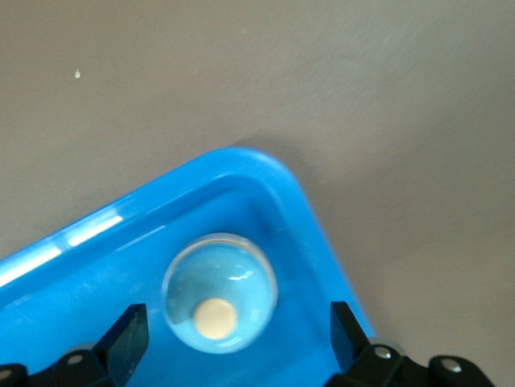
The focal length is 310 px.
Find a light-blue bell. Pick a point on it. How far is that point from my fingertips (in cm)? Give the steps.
Where the fingertips would meet: at (238, 308), depth: about 16.4 cm
Light-blue bell: at (220, 292), depth: about 15.3 cm
Forward = object depth - fingertip depth = 15.3 - 16.4 = -1.1 cm
Right of the fingertips: about -0.9 cm
Down from the fingertips: about -1.2 cm
Total distance = sqrt(forward^2 + right^2 + down^2) = sqrt((-1.1)^2 + (-0.9)^2 + (-1.2)^2) = 1.9 cm
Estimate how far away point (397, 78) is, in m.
0.19
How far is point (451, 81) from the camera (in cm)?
18.8
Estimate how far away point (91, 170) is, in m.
0.18
